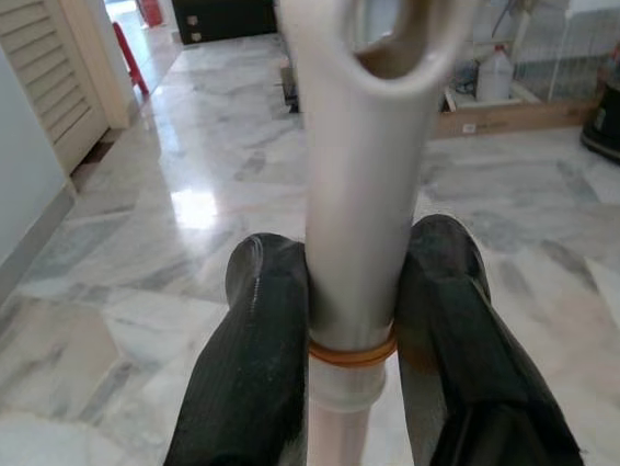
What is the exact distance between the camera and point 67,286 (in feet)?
4.143

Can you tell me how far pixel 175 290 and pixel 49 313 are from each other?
1.086 feet

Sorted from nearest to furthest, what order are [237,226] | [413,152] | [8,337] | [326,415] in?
[413,152]
[326,415]
[8,337]
[237,226]

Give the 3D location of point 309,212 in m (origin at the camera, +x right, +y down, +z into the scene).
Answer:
(0.000, -0.004, 0.081)

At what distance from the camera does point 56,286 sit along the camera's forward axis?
126.7 centimetres

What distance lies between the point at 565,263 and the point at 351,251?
49.94 inches

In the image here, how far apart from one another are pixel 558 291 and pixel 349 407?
3.754 feet

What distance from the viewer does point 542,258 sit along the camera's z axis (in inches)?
46.59

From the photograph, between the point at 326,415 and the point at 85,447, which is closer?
the point at 326,415

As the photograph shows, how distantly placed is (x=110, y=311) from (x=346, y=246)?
1.225 m

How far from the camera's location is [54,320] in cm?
115.9

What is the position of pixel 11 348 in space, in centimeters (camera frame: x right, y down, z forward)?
(-73.3, 28.3, 109.7)

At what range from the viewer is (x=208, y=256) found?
131.2cm

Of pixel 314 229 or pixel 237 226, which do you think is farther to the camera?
pixel 237 226

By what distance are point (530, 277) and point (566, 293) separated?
0.292 feet

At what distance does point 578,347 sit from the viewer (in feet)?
3.105

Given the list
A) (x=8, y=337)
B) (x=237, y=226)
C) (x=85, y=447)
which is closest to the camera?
(x=85, y=447)

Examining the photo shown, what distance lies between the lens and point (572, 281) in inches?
43.43

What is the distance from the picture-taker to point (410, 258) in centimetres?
9.0

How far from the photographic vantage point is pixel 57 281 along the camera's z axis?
1.285 metres

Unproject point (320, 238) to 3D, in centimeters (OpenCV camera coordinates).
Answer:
(0.2, 0.1, 8.1)

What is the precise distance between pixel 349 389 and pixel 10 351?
4.124 feet

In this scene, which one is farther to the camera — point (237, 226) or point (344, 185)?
point (237, 226)
